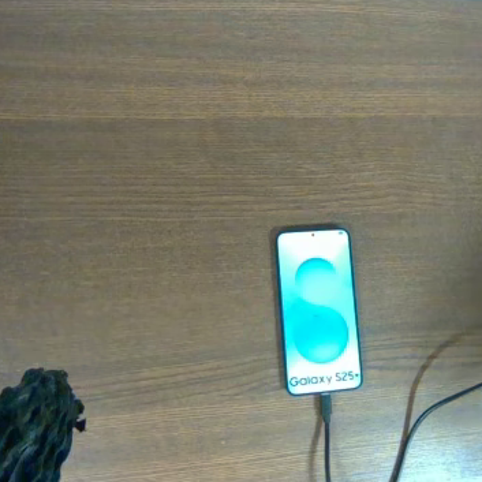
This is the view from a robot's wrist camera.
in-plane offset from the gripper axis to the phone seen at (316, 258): right: 28 millimetres, down: 142 millimetres
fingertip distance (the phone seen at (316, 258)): 348 millimetres
